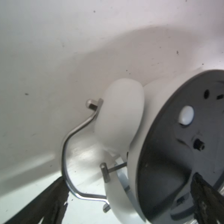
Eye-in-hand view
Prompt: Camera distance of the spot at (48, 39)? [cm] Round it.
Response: 9

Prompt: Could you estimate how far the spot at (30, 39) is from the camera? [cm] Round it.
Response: 9

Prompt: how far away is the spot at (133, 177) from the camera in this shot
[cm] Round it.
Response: 7

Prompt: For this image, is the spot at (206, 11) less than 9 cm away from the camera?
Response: no

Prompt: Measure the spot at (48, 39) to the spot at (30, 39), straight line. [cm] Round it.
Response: 1

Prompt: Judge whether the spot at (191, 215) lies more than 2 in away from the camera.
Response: yes

